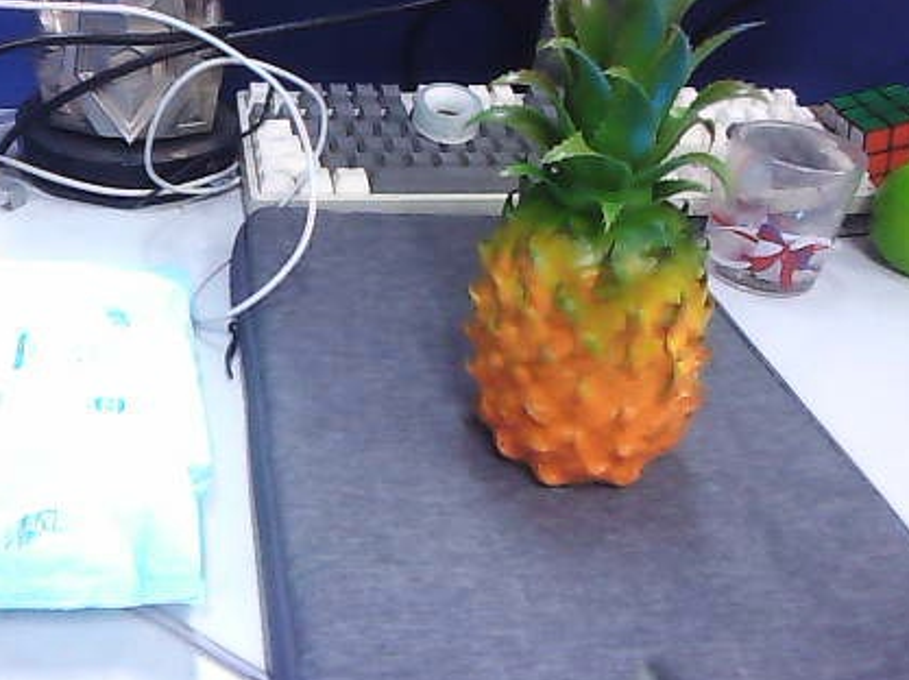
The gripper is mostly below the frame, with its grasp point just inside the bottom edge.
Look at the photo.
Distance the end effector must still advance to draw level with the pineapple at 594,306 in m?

0.260

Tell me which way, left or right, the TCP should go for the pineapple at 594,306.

right

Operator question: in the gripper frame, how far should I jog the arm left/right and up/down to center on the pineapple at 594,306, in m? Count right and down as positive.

0.100, 0.113

